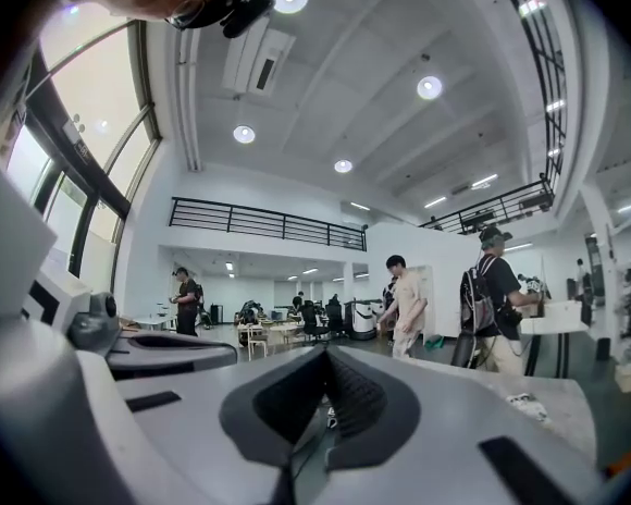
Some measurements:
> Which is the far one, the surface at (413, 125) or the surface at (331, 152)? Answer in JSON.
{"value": "surface at (331, 152)"}
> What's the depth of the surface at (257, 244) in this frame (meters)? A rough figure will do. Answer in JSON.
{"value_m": 4.0}
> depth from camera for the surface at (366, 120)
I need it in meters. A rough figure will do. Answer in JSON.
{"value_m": 3.8}
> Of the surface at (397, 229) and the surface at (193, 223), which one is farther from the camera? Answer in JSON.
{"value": "surface at (397, 229)"}
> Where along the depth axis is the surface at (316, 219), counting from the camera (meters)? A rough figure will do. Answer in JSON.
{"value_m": 5.0}
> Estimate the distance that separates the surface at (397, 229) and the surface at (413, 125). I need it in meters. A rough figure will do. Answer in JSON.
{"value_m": 3.1}
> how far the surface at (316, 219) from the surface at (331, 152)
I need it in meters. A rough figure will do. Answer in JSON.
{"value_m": 2.3}
